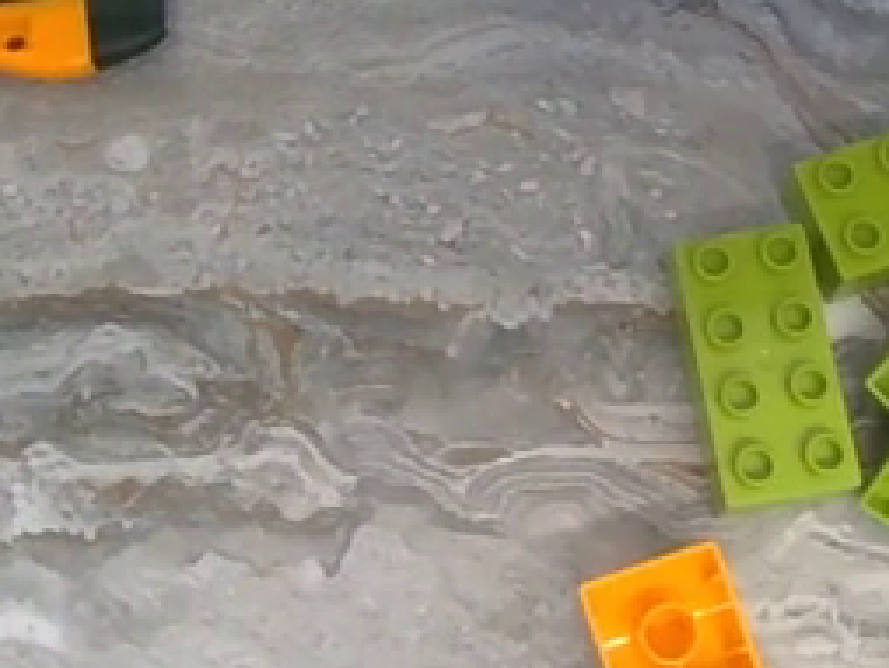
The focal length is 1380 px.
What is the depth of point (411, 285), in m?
0.335
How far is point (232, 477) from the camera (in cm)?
31.9
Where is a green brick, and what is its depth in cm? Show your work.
Location: (778, 431)
Edge pixels: (734, 232), (793, 498)
Size in pixels = sqrt((793 - 734)**2 + (498 - 232)**2) = 272 px
Actual size ~ 6.3 cm
Distance = focal length * actual size / size in pixels = 1380 * 6.3 / 272 = 32.0 cm
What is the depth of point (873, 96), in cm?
35.8
